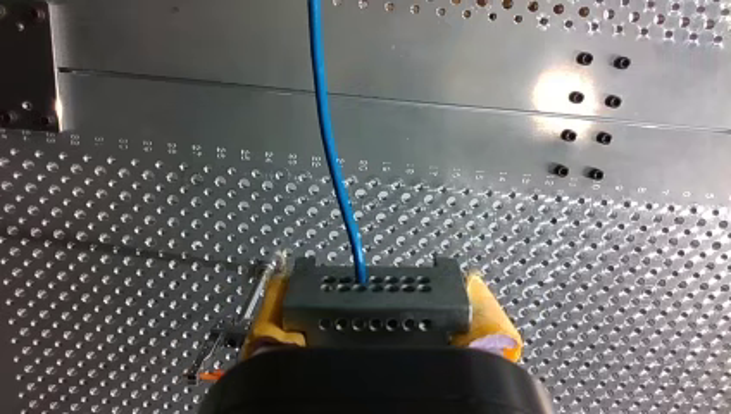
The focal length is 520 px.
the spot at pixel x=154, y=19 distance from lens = 403 mm.
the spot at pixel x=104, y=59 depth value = 411 mm.
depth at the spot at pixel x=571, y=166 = 441 mm.
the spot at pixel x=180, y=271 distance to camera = 468 mm.
